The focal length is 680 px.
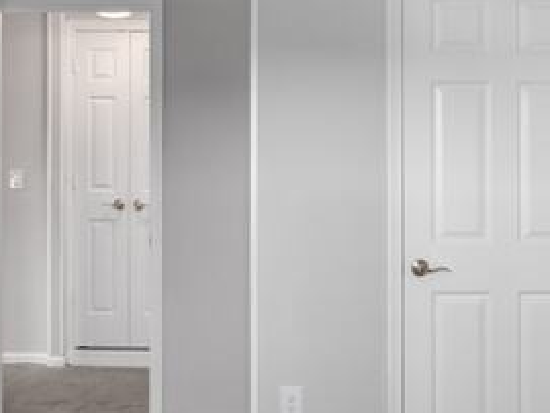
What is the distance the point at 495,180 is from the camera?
256cm

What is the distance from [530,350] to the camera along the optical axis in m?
2.61

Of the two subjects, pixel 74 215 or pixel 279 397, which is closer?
pixel 279 397

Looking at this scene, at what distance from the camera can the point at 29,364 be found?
4.56 meters

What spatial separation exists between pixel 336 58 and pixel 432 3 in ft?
1.39

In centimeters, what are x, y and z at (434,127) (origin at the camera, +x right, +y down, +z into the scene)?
(61, -30, 255)

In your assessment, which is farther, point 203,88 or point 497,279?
point 203,88

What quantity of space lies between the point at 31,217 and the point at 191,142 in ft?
5.60

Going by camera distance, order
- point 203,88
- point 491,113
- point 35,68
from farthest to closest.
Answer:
point 35,68
point 203,88
point 491,113

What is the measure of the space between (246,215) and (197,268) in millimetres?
355

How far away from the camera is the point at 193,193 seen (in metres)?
3.37

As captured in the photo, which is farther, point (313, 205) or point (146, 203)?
point (146, 203)

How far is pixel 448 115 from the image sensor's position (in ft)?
8.36

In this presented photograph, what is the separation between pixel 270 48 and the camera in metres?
2.52

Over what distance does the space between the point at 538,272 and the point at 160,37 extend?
2.05 meters

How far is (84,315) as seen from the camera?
4.58 metres

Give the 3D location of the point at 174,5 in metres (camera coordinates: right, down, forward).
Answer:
(-0.50, -1.00, 3.32)

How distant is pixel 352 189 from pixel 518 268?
699mm

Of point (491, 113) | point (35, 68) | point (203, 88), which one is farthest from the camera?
point (35, 68)

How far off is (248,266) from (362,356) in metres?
0.95

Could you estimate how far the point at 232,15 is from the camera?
3315 mm

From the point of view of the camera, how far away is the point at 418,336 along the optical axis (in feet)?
8.57

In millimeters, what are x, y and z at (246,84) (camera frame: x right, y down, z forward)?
(-141, -609, 3343)
